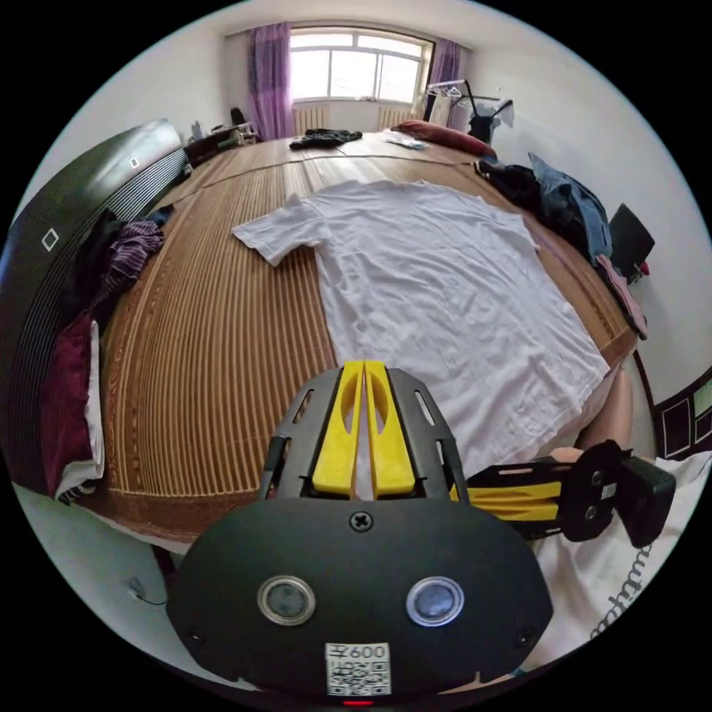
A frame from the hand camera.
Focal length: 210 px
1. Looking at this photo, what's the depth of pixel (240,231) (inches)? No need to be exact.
Its depth is about 17 in.
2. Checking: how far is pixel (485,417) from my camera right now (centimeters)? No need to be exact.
Roughly 28 cm.
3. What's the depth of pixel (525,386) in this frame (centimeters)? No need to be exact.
31 cm from the camera.
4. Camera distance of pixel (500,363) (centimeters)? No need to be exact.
I'd say 32 cm.
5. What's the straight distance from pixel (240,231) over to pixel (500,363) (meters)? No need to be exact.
Approximately 0.67 m.
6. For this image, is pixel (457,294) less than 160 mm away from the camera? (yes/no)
No.
